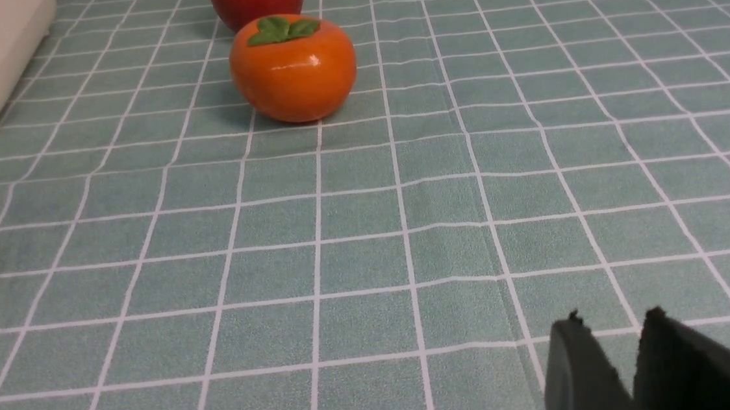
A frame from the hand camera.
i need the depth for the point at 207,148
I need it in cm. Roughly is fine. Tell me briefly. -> The estimated depth of the point at 207,148 from the camera is 40 centimetres.
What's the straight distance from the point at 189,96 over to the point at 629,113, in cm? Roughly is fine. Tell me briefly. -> Measured in 3D, the distance from the point at 189,96 to the point at 629,113 is 32 centimetres.
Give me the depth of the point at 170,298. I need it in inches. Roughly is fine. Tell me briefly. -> The point at 170,298 sits 12 inches from the camera.
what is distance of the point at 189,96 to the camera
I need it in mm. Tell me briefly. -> The camera is separated from the point at 189,96 by 462 millimetres.
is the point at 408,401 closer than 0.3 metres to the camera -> Yes
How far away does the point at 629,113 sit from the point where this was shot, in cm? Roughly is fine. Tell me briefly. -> Measured from the camera, the point at 629,113 is 38 centimetres away.
